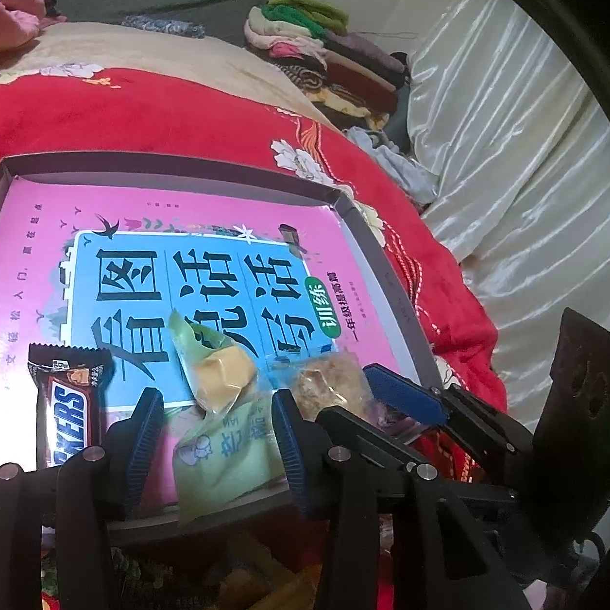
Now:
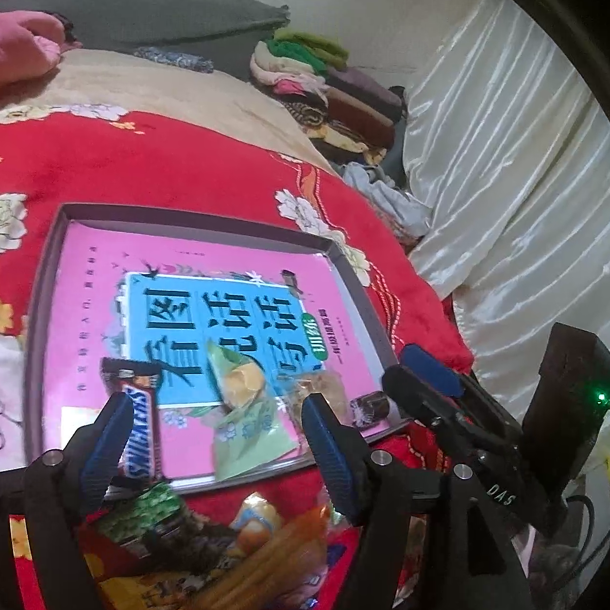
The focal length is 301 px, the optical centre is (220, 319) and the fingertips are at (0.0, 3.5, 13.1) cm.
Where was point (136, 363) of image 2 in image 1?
[74, 350]
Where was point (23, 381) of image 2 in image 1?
out of view
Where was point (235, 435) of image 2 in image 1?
[211, 453]
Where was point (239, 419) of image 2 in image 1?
[215, 430]
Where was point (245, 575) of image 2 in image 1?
out of view
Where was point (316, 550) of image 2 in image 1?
out of view
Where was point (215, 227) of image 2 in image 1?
[194, 173]
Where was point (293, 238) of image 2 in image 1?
[293, 186]
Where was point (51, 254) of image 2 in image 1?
out of view
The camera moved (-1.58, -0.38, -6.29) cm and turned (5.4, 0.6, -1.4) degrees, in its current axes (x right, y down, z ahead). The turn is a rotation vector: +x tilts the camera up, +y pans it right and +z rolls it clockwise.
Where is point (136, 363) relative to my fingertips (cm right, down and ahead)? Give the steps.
Same point in image 1: (74, 350)
Lens distortion: too large to triangulate
Depth ~ 18.6 cm
Right of the camera ~ -5.4 cm
Down from the camera ~ 2.8 cm
Offset = (right, down, depth) - fingertips = (-5.4, 2.8, 18.6) - (0.0, 3.5, 13.1) = (-5.4, -0.7, 5.5) cm
Would closing now pinch that exact spot? no
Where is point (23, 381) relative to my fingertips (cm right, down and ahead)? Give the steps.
Same point in image 1: out of view, so can't triangulate
Depth ~ 13.7 cm
Right of the camera ~ -10.9 cm
Down from the camera ~ 3.4 cm
Offset = (right, down, depth) - fingertips = (-10.9, 3.4, 13.7) - (0.0, 3.5, 13.1) = (-10.9, -0.1, 0.6) cm
Would closing now pinch that exact spot? no
